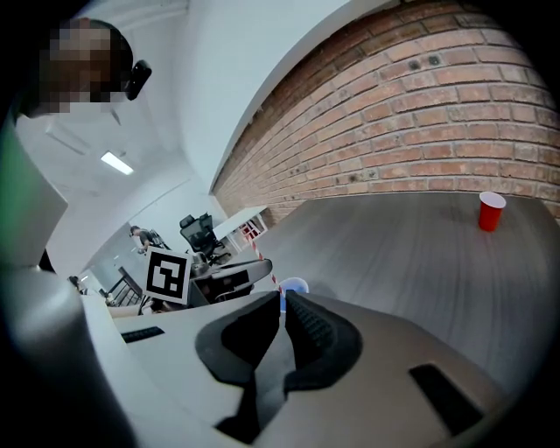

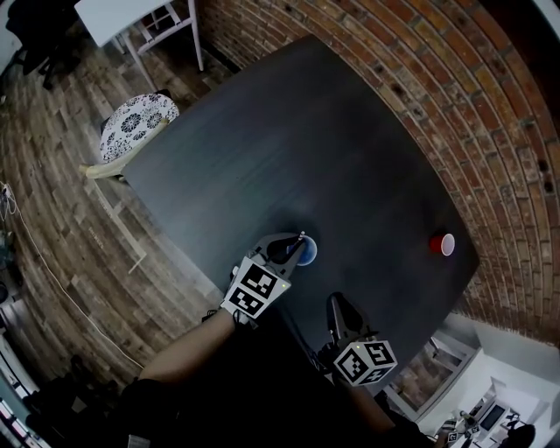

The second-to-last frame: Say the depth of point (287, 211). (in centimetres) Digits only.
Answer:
125.4
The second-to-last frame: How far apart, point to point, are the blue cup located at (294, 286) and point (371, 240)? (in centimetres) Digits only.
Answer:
25.9
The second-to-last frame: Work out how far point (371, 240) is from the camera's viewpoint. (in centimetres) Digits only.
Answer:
34.5
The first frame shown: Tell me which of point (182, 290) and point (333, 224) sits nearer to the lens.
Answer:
point (182, 290)
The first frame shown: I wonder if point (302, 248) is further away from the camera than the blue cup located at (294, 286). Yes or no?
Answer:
Yes.
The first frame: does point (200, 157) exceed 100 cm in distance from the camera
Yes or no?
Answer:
Yes.
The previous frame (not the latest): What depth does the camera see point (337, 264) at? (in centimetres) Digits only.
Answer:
33.6
